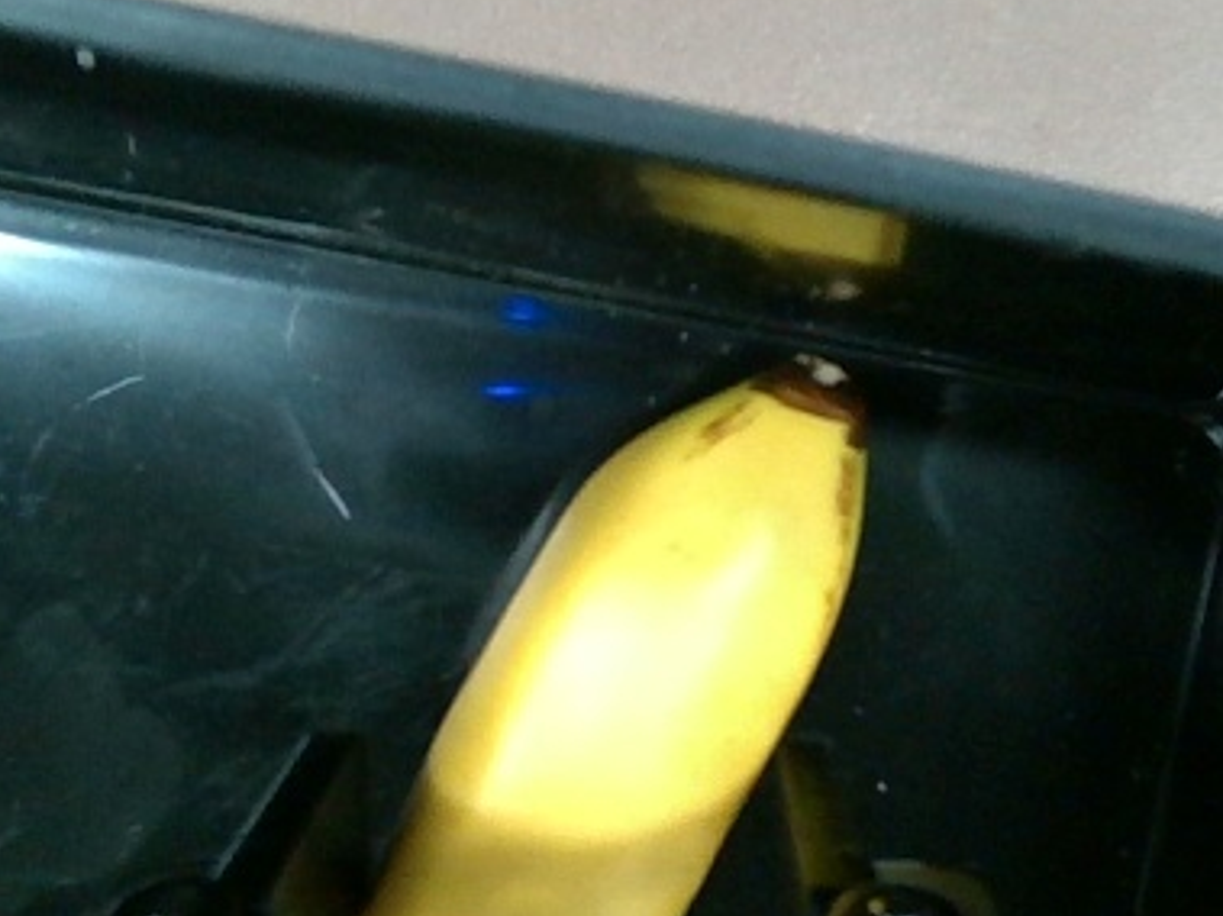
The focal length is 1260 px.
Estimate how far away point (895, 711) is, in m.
0.176
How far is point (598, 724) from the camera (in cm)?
14.1
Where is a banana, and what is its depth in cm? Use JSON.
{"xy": [605, 785], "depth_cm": 14.1}
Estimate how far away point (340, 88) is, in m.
0.078
